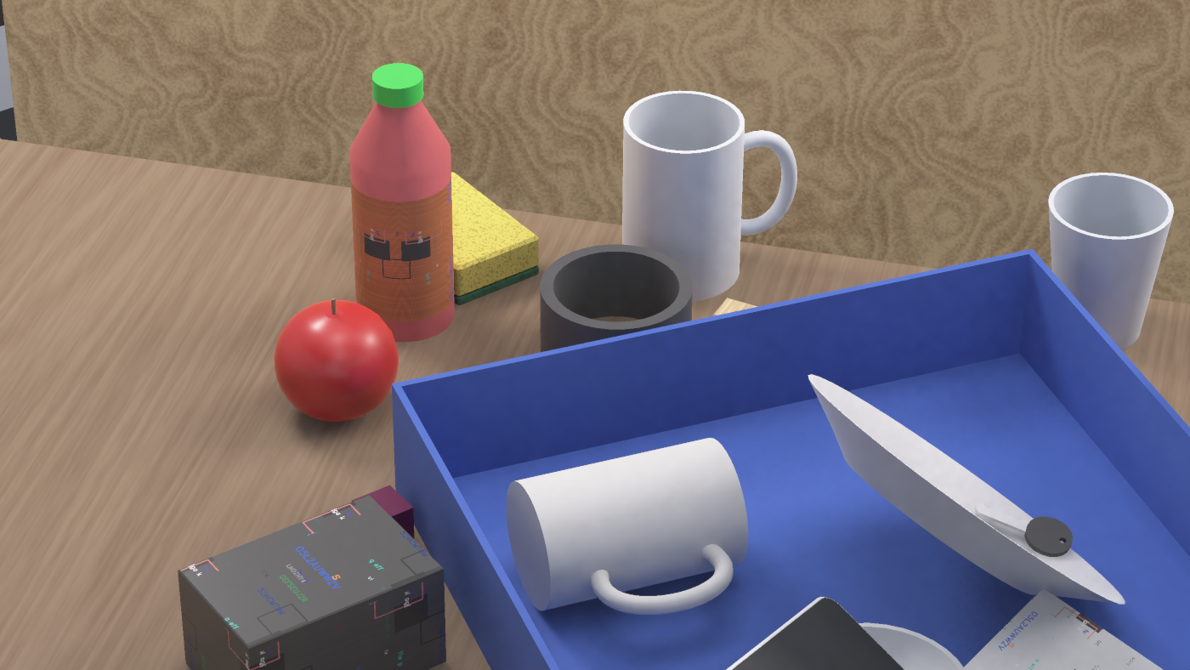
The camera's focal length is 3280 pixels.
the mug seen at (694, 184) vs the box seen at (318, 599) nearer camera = box
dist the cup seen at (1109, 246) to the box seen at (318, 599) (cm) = 54
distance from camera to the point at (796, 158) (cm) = 237
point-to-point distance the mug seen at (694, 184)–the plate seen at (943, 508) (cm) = 39
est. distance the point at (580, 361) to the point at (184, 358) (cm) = 27
